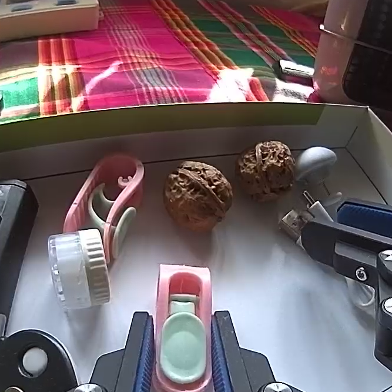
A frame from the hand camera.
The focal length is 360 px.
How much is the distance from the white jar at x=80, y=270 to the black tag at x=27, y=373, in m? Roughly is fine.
roughly 0.04 m
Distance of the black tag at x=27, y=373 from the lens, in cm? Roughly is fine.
roughly 9 cm
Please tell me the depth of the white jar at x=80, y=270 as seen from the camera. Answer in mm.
roughly 112 mm
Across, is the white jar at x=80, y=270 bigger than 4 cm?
no
